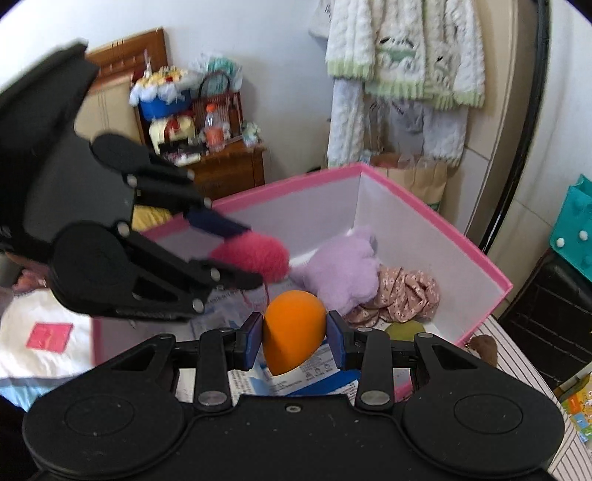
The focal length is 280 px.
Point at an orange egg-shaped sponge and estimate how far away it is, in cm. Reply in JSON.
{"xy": [295, 326], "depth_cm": 14.9}
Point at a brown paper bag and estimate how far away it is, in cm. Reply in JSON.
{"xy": [426, 184], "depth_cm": 90.2}
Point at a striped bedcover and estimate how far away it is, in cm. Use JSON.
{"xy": [513, 358], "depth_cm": 21.1}
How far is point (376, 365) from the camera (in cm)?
7.9
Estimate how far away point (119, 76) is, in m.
0.759
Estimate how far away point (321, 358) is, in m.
0.224
